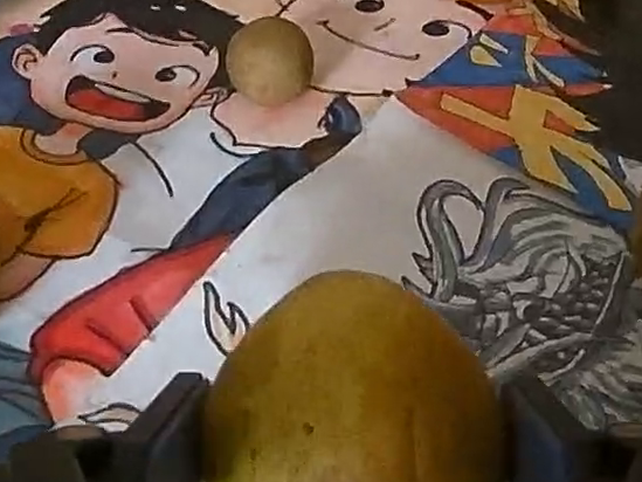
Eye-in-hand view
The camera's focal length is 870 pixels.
Q: Grasp planning: width of the small round brown fruit located at <273, 56>? Give it in mm. Tell me briefly.
A: 27 mm wide.
